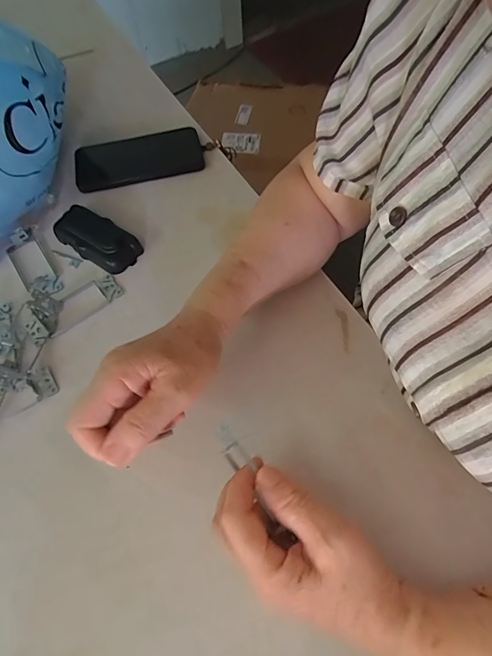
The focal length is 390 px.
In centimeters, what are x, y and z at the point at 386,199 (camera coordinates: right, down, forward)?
(9.7, -8.9, 26.8)

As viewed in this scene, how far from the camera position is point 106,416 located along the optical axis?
26.8 centimetres

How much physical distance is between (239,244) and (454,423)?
0.23 m

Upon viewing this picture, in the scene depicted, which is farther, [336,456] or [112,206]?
[112,206]

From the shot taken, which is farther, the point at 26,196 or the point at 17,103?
the point at 26,196

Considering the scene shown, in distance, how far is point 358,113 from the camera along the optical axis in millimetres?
303

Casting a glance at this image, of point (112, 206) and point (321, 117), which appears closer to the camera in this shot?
point (321, 117)

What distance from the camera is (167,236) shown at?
0.47 metres

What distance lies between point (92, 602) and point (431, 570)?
27.0 cm

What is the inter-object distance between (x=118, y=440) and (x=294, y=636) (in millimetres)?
201

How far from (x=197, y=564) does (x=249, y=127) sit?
1.08 meters

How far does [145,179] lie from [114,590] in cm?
44.9

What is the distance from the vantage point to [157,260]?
458 mm

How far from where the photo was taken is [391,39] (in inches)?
10.11

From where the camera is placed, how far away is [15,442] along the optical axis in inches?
13.92

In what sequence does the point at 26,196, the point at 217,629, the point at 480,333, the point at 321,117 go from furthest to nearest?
the point at 26,196 → the point at 321,117 → the point at 217,629 → the point at 480,333

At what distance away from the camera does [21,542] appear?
1.064 ft

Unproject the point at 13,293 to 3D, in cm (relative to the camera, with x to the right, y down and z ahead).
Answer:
(-26.5, -3.9, 44.0)

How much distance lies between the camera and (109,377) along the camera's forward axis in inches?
10.42

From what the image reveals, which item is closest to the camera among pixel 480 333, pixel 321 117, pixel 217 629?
pixel 480 333

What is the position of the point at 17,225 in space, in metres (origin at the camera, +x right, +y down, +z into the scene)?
(-0.270, -0.120, 0.457)

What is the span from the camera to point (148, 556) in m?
0.32

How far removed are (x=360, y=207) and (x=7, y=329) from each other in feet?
1.24
